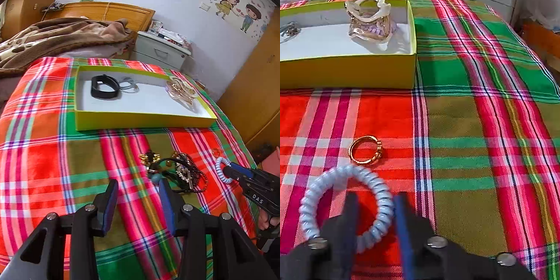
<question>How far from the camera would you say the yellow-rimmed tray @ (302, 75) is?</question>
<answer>Around 16.5cm.</answer>
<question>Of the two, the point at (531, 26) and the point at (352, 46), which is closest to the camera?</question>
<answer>The point at (352, 46) is in front.</answer>
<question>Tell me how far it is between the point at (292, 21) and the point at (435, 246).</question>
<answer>Somewhere around 32.3cm.</answer>
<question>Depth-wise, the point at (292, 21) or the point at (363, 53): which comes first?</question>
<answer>Closer: the point at (363, 53)</answer>
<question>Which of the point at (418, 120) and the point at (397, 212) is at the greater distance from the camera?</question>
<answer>The farther one is the point at (418, 120).</answer>
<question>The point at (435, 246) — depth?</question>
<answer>Around 7.6cm.</answer>
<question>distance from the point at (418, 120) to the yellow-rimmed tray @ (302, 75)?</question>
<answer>Just about 10.2cm.</answer>
